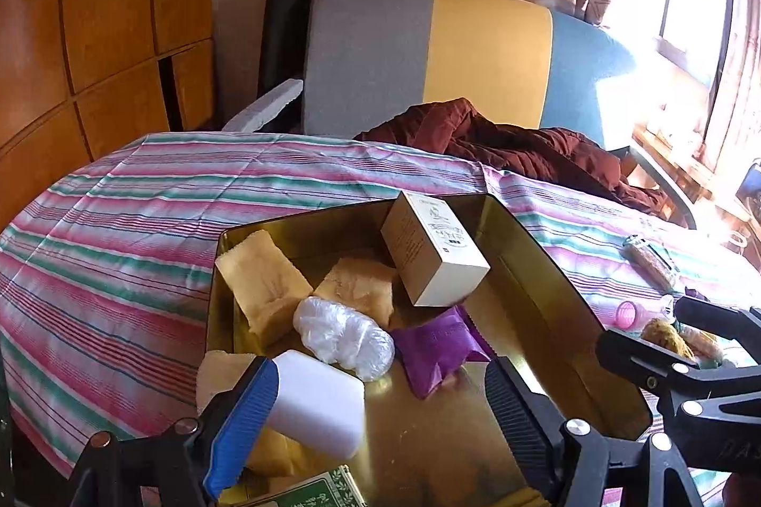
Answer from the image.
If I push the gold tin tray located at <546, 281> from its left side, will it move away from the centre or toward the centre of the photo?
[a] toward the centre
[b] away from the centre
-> b
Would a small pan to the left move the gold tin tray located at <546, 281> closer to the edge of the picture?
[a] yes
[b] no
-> a
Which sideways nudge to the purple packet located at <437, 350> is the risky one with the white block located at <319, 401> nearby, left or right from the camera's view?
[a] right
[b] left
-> b
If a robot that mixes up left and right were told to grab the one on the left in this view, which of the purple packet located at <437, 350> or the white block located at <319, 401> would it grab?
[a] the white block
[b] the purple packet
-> b
